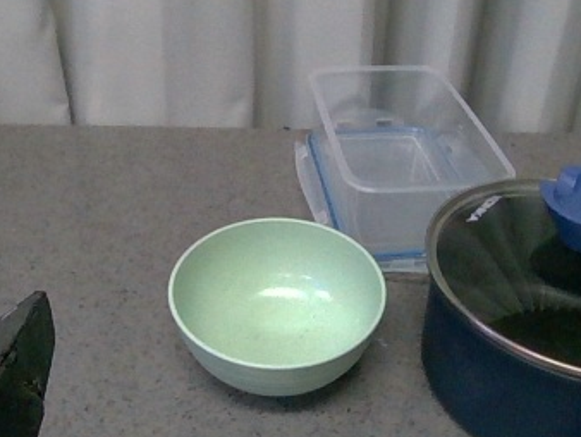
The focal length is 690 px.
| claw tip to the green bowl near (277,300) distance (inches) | 15.1 |
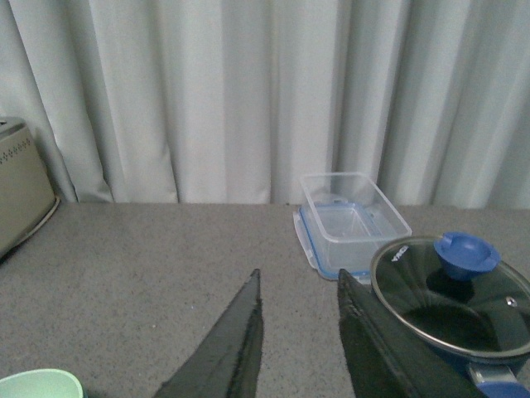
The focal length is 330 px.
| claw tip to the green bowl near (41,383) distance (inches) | 12.7 |
